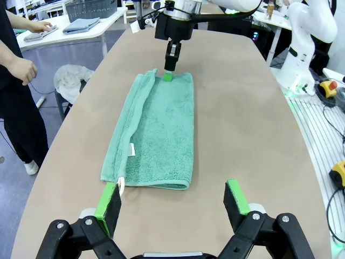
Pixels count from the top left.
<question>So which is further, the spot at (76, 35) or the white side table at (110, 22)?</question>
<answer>the white side table at (110, 22)</answer>
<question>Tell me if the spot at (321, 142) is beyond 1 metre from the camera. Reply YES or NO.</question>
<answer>NO</answer>
